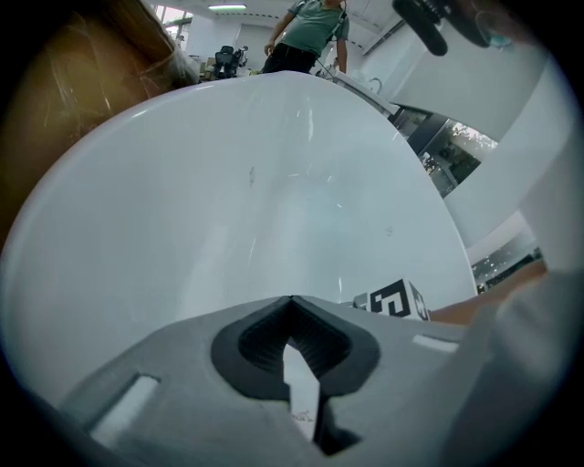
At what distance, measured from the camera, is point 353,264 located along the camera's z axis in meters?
0.51

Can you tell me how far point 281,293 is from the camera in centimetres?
43.2

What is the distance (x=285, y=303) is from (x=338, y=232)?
58.0 cm

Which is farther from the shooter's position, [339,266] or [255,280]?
[339,266]

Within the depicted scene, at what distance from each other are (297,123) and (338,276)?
737 millimetres

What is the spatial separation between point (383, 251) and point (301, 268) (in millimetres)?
307

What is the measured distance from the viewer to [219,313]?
0.07m

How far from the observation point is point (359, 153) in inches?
25.45

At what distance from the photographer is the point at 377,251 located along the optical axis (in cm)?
46.5

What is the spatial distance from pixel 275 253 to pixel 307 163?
530mm

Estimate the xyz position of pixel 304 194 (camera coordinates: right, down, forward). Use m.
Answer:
(0.065, -0.194, 0.693)

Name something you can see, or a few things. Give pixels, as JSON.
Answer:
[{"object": "tub wall", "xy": [229, 202]}]

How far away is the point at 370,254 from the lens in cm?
48.3

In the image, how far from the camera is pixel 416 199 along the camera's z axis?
388 mm

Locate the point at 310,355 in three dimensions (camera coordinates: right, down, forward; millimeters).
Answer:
(14, 89, 80)

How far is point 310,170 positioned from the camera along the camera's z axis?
2.396ft

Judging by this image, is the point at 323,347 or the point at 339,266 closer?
the point at 323,347
